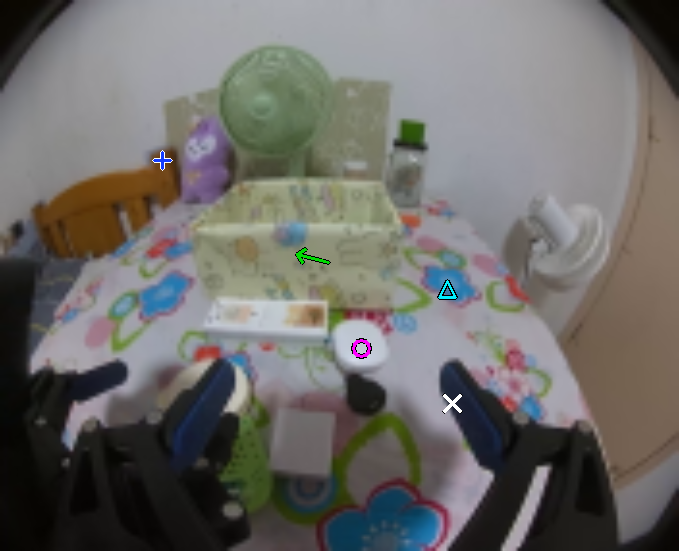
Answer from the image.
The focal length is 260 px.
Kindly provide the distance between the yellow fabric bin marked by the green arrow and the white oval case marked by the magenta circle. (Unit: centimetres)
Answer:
About 9.5 centimeters
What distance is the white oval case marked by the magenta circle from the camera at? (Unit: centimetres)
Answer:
About 21.1 centimeters
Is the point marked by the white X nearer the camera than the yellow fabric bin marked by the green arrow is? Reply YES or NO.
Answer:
YES
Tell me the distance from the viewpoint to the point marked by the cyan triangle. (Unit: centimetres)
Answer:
About 30.6 centimeters
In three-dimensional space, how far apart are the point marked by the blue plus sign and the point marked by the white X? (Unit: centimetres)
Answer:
About 77.2 centimeters
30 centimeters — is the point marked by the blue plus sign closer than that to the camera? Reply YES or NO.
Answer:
NO
